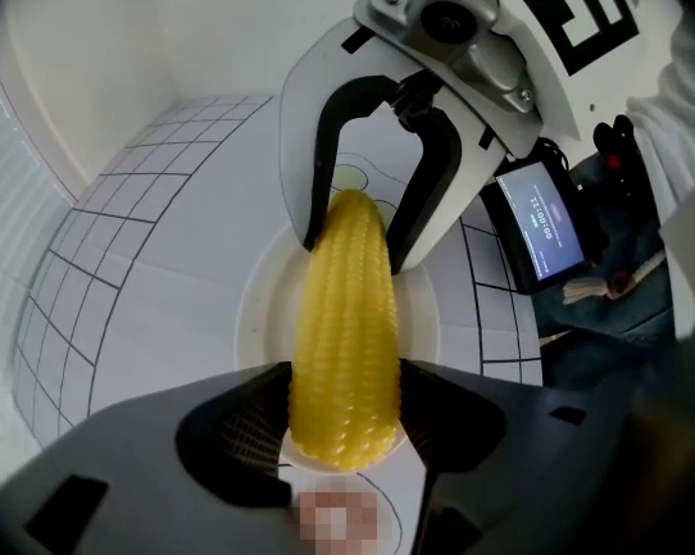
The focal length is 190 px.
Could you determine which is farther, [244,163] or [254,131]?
[254,131]

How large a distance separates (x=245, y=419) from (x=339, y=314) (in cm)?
5.1

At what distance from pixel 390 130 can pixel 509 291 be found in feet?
0.875

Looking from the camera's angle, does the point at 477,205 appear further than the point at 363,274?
Yes

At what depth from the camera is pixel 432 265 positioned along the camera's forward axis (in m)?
0.153

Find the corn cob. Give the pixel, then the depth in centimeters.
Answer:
[344, 331], 7.7 centimeters

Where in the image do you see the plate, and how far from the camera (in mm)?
(263,318), 108 mm

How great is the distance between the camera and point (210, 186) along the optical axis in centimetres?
15.3

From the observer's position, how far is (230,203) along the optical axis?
148 mm

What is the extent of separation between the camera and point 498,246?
177 millimetres

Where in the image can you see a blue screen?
(541, 221)

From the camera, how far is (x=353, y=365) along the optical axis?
0.071 m

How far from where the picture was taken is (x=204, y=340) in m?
0.103

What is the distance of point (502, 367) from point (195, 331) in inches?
8.97

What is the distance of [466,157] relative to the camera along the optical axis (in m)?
0.072

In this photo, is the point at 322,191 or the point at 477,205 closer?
the point at 322,191

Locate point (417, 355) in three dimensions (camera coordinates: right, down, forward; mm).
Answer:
(43, 48, 112)

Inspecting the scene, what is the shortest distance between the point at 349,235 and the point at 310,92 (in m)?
0.072

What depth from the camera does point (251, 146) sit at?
18.4cm

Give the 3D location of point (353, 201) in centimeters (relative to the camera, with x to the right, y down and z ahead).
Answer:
(0.4, -4.7, 11.5)
